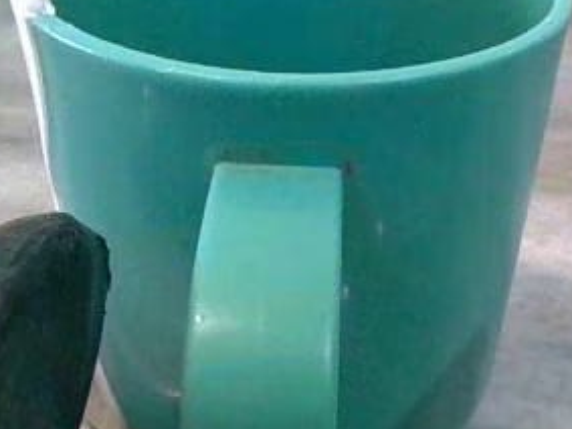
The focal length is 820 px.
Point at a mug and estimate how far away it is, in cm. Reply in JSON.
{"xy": [292, 94], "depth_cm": 9.3}
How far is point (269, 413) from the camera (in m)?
0.08
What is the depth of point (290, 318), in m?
0.08
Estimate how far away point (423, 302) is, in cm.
12.0
